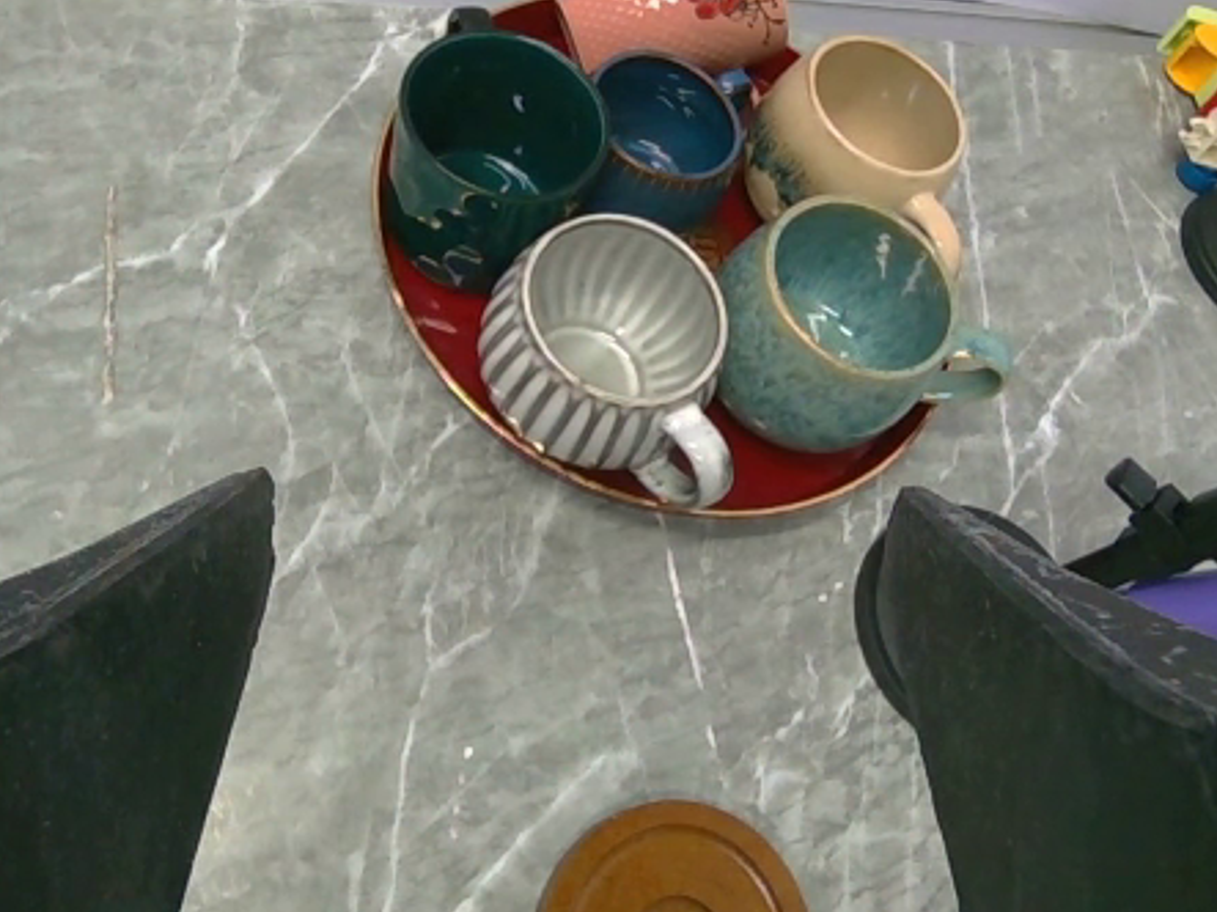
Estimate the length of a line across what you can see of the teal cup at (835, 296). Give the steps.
Real span ≈ 10.4 cm
Edge pixels: (801, 204), (884, 428)
Span in pixels = √((884 − 801)² + (428 − 204)²) = 239 px
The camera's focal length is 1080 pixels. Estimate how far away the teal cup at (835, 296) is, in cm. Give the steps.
Distance = focal length × real span / span in pixels = 1080 × 10.4 / 239 = 47.0 cm
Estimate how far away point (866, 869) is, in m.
0.439
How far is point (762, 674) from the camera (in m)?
0.463
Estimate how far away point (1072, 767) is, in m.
0.086
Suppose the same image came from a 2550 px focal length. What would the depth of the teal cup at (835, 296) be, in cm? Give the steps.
Distance = focal length × real span / span in pixels = 2550 × 10.4 / 239 = 111.0 cm
